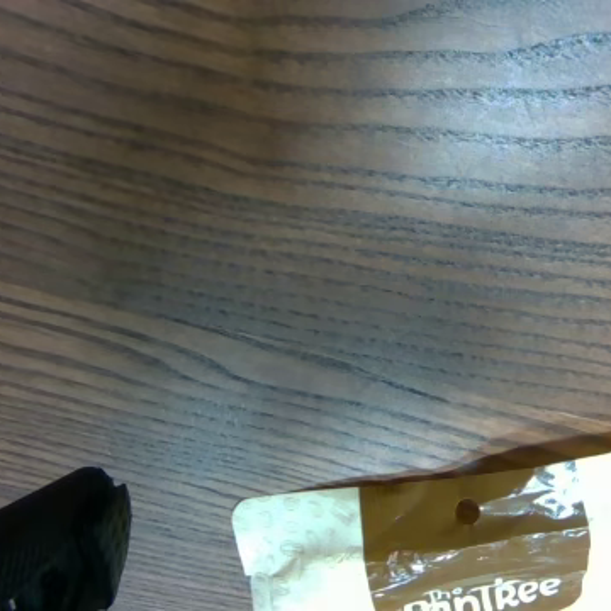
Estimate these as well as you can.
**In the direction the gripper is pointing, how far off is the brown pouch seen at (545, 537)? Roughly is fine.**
5 cm

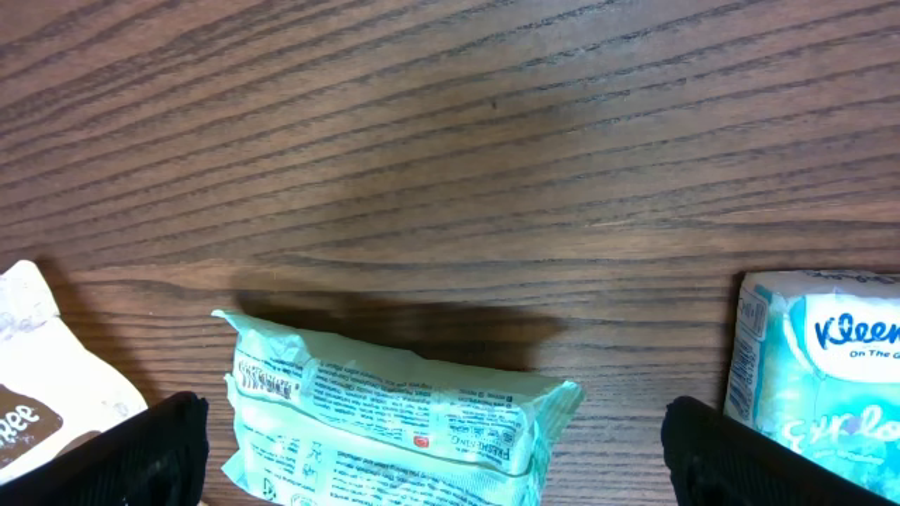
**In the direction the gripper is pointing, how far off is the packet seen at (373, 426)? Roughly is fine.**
4 cm

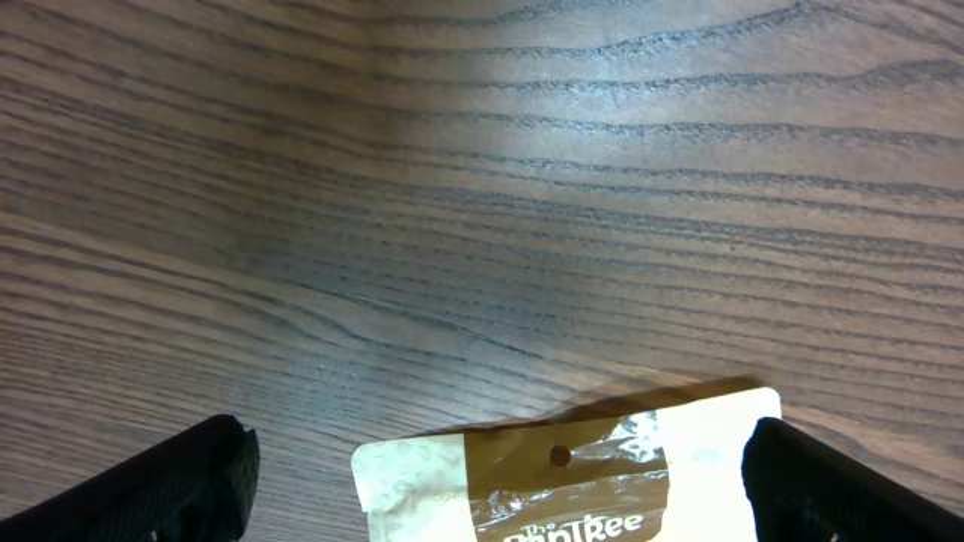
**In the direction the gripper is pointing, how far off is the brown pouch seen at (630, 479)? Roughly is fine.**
5 cm

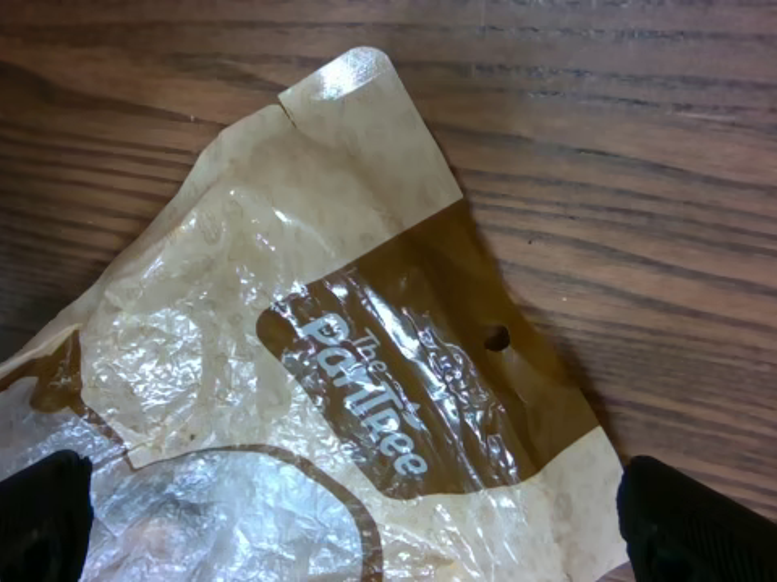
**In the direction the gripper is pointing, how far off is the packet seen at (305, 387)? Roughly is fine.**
4 cm

